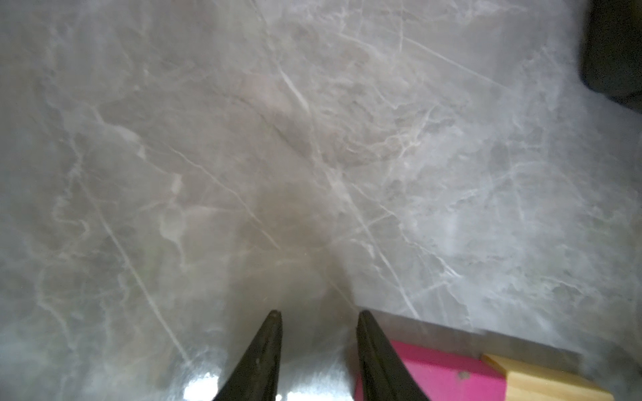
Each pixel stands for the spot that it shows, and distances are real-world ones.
> Now find how far the point at (526, 133) is from the point at (85, 182).
Around 8.4 inches.
> Now find how far the point at (460, 211) is from the point at (575, 123).
Around 3.5 inches.
> Now find how far the point at (470, 112) is from the point at (464, 89).
Around 0.5 inches.
> The point at (464, 89) is how far from the camera?
Around 4.7 inches.
> What's the depth to the point at (448, 321)?
Around 4.3 inches.
> From this vantage point, how far off is the point at (460, 211)?
Around 4.5 inches.
> does the point at (85, 182) sit closer to the lens than the point at (575, 123) does
Yes.
